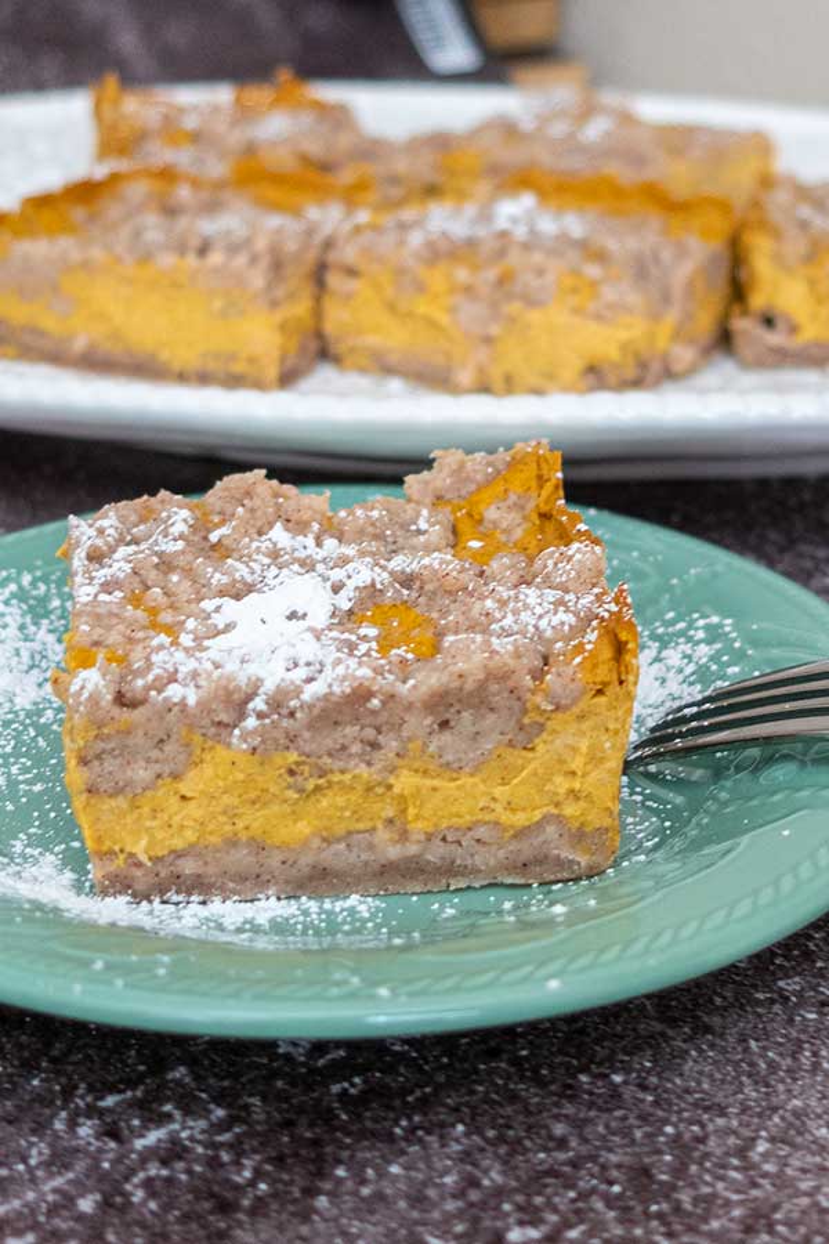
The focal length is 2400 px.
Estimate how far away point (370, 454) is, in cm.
39.9
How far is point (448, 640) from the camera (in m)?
0.285
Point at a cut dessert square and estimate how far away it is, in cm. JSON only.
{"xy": [348, 687], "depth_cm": 27.7}
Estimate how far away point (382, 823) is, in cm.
28.7
